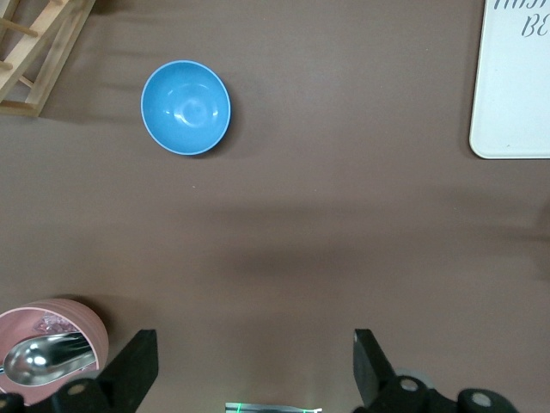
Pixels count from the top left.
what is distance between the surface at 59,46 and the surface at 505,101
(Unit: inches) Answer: Close to 27.2 inches.
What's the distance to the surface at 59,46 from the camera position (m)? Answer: That's 0.507 metres.
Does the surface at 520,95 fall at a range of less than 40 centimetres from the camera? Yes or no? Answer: no
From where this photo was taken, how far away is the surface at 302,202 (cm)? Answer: About 56.1 centimetres.
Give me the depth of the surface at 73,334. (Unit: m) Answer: That's 0.607 metres.
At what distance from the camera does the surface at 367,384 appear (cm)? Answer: 12.6 centimetres.
